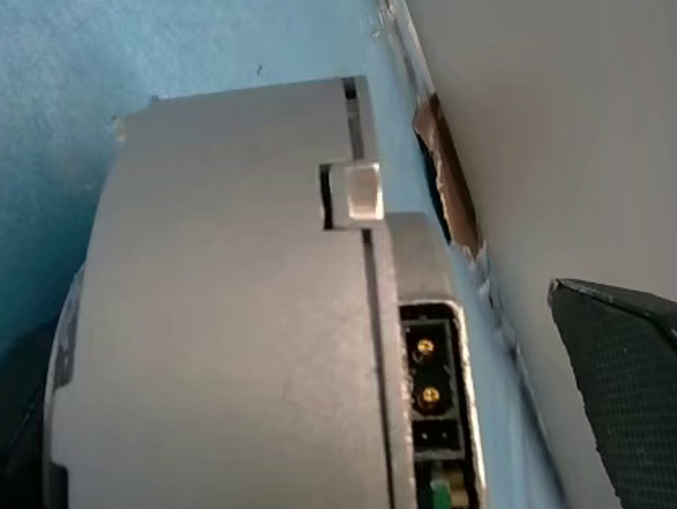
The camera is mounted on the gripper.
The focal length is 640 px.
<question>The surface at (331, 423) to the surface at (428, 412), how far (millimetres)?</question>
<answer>Looks like 17 mm.</answer>
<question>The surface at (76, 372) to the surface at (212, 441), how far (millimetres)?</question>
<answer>Looks like 16 mm.</answer>
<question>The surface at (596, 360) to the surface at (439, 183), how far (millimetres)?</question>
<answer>Looks like 377 mm.</answer>
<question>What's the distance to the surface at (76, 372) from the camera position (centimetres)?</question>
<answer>6 cm or so.</answer>
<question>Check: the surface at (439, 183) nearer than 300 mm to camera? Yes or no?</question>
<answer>No.</answer>
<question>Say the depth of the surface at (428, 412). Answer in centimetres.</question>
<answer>That's 7 cm.</answer>
